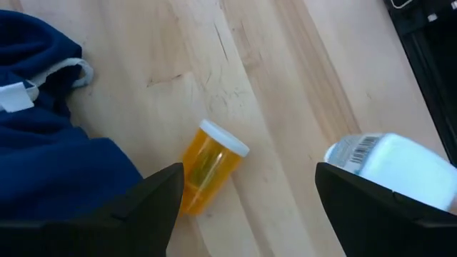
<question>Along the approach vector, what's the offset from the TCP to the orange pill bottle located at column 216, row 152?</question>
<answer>6.0 cm</answer>
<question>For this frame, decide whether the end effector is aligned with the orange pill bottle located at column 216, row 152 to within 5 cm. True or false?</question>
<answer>true</answer>
